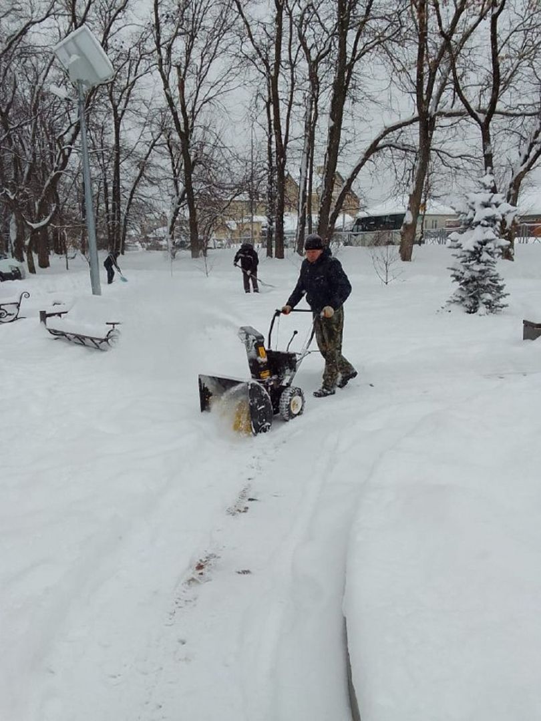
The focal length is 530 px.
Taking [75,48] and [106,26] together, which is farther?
[106,26]

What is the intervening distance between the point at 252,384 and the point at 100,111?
82.6 feet

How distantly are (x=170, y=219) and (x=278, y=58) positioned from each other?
13.6m

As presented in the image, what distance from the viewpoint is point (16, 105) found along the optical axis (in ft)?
83.4

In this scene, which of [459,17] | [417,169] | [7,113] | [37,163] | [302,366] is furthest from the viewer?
[37,163]

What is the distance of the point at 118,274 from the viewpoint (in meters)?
23.3

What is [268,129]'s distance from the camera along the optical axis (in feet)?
88.3

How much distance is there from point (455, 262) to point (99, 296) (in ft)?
23.8

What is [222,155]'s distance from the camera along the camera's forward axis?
2878cm

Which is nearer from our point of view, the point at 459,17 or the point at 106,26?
the point at 459,17

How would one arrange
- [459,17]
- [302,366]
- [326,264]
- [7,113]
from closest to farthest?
[326,264] < [302,366] < [459,17] < [7,113]

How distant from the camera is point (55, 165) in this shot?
2372cm

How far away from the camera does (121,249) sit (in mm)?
35031

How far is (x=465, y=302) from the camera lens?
9727 mm

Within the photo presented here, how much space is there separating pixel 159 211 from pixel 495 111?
22.7 meters

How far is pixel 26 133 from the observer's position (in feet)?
89.4

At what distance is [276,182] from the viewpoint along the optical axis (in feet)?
82.2

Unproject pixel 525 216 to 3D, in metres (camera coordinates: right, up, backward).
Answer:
(24.34, 13.71, -50.50)

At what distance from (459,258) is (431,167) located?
19.6 m

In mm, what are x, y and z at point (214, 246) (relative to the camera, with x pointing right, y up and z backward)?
(-4527, 9243, -43031)

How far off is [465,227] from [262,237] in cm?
2885

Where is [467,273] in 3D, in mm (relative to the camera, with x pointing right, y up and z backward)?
(3537, 1562, -9500)
